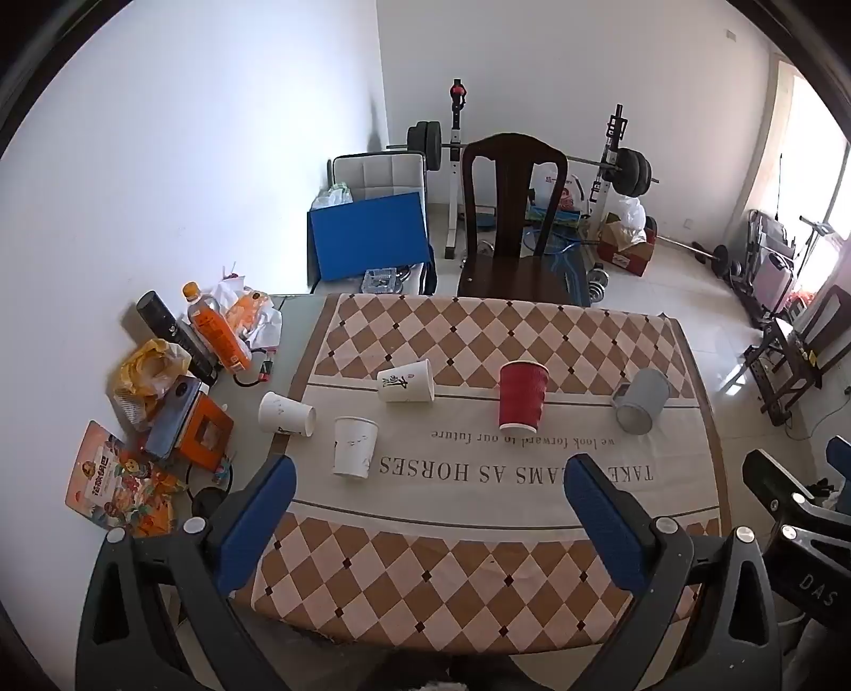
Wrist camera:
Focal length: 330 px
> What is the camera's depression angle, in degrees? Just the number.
51
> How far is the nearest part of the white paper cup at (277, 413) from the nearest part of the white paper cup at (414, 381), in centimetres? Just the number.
11.6
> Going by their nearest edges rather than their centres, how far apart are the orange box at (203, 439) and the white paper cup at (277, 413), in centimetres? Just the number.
8.2
